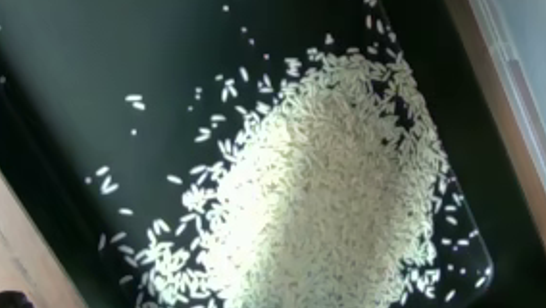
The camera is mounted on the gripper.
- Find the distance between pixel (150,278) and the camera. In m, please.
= 0.284
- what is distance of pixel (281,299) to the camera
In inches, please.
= 12.0
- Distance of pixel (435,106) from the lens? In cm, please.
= 31.1
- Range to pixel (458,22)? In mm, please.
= 310
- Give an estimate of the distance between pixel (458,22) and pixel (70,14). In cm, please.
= 18.6
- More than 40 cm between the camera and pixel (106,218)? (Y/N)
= N.
